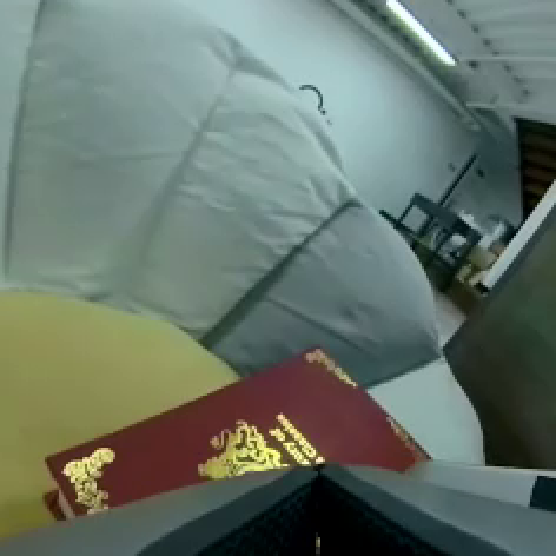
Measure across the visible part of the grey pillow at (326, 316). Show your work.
Actual size ≈ 19.2 cm
Opposite edges: (280, 266), (385, 381)
Size in the image = √((385 - 280)² + (381 - 266)²) = 156 px
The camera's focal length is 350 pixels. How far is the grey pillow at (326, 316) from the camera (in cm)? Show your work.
Depth = focal length · actual size / size in the image = 350 · 19.2 / 156 = 43.1 cm
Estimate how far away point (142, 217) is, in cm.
35.0
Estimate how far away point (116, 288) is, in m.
0.350
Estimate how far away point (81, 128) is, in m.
0.284
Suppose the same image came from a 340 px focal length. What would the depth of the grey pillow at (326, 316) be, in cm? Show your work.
Depth = focal length · actual size / size in the image = 340 · 19.2 / 156 = 41.8 cm
